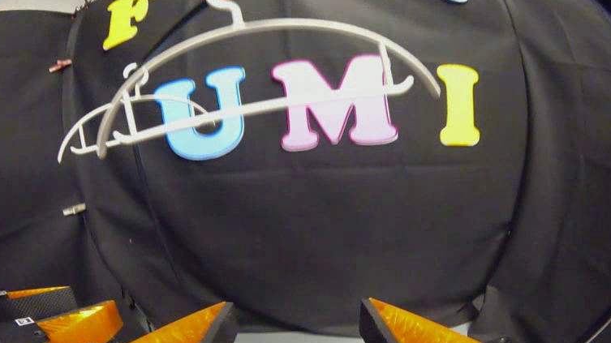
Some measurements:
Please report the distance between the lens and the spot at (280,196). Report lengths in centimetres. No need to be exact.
79 cm

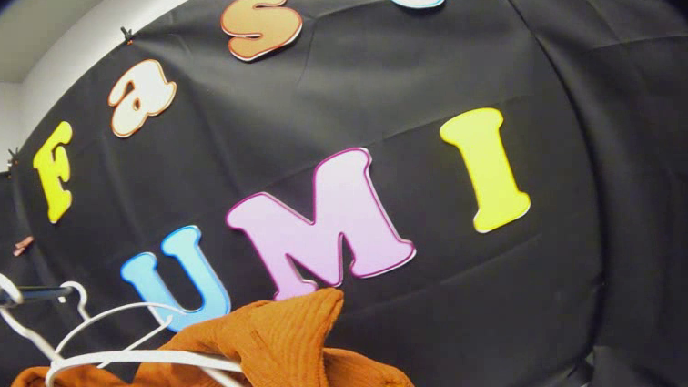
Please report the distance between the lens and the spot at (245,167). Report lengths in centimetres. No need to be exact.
62 cm

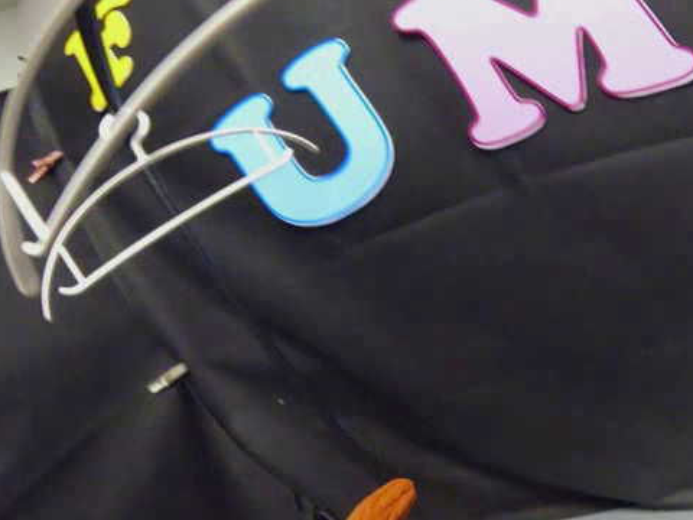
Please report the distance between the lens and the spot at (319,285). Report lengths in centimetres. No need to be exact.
82 cm

